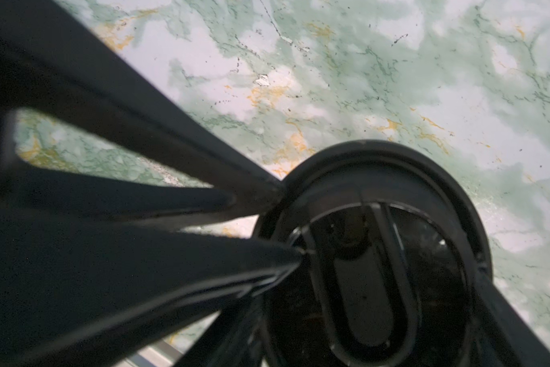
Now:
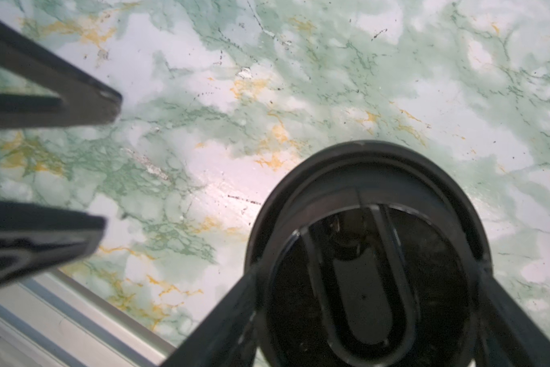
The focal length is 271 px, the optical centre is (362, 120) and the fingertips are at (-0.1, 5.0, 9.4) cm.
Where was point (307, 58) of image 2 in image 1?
[325, 64]
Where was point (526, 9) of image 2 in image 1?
out of view
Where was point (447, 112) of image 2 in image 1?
[470, 119]
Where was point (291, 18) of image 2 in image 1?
[309, 24]
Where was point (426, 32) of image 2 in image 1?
[448, 37]
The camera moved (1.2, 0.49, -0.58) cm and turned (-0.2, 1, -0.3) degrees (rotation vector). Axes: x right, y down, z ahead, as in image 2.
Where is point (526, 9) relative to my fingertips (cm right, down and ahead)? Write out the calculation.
In image 1: out of view, so can't triangulate
Depth by eye ≈ 21.2 cm
Right of the camera ≈ 12.8 cm
Down from the camera ≈ -8.1 cm
From the fingertips = (right, down, depth) - fingertips = (12.8, -8.1, 21.2) - (-0.1, 5.0, 9.4) = (12.9, -13.1, 11.8) cm
Would closing now pinch that exact spot? no
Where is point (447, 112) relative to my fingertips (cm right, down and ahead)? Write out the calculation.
In image 1: (470, 119)
Lens distortion: small
Without the rotation = (470, 119) rotated by (0.2, -1, 0.3) degrees = (465, 119)
Parallax in x = 465 - 447 = 18 px
Pixels from centre = 465 - 362 = 103 px
Depth = (focal length * move right - pixels from centre * move ahead) / parallax = (271 * 1.2 - 103 * (-0.58)) / 18 = (325.2 - (-59.74)) / 18 = 384.94 / 18 = 21.4 cm
Right of the camera = (x - centre x) * depth / focal length = (447 - 362) * 21.4 / 271 = 6.7 cm
Down from the camera = (y - centre y) * depth / focal length = (112 - 120) * 21.4 / 271 = -0.6 cm
From the fingertips = (right, down, depth) - fingertips = (6.7, -0.6, 21.4) - (-0.1, 5.0, 9.4) = (6.8, -5.6, 12.0) cm
Would closing now pinch that exact spot? no
